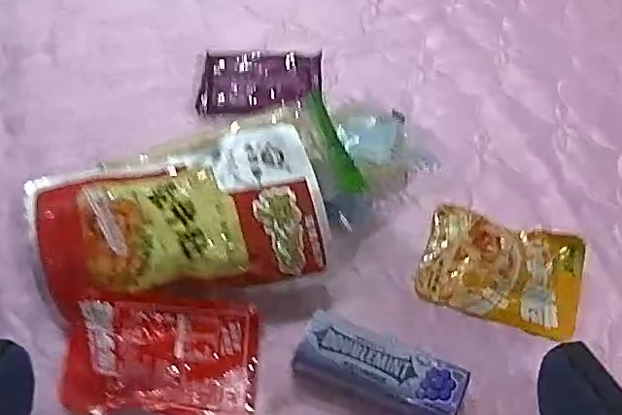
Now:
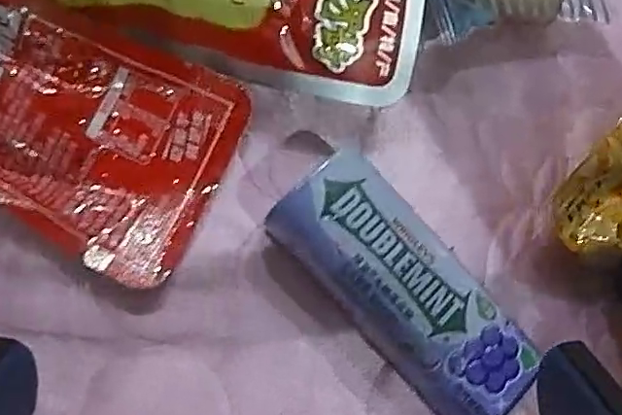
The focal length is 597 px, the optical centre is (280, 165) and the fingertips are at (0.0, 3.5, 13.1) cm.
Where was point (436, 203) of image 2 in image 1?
[374, 318]
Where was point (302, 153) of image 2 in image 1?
[294, 322]
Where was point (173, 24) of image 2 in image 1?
[201, 283]
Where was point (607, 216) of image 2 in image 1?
[460, 276]
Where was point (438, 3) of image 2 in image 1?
[335, 212]
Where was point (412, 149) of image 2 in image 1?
[351, 296]
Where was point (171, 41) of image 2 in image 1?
[201, 291]
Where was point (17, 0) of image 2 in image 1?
[103, 297]
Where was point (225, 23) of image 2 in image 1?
[230, 273]
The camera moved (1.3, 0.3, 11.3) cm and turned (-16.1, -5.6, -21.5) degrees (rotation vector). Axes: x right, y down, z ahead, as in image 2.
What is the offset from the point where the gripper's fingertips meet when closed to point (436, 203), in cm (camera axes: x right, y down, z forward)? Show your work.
Same point in image 1: (374, 318)
Lens distortion: too large to triangulate
Estimated depth ≈ 15.1 cm
Right of the camera = (x - centre x) * depth / focal length = (436 - 280) * 15.1 / 597 = 3.9 cm
Down from the camera = (y - centre y) * depth / focal length = (203 - 165) * 15.1 / 597 = 1.0 cm
From the fingertips = (right, down, depth) - fingertips = (3.9, 1.0, 15.1) - (0.0, 3.5, 13.1) = (3.9, -2.5, 2.0) cm
Would closing now pinch that exact spot? no
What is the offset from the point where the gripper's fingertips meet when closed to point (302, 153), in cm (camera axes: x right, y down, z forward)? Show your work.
Same point in image 1: (294, 322)
Lens distortion: too large to triangulate
Estimated depth ≈ 15.0 cm
Right of the camera = (x - centre x) * depth / focal length = (302 - 280) * 15.0 / 597 = 0.6 cm
Down from the camera = (y - centre y) * depth / focal length = (153 - 165) * 15.0 / 597 = -0.3 cm
From the fingertips = (right, down, depth) - fingertips = (0.6, -0.3, 15.0) - (0.0, 3.5, 13.1) = (0.6, -3.8, 1.9) cm
Would closing now pinch that exact spot? no
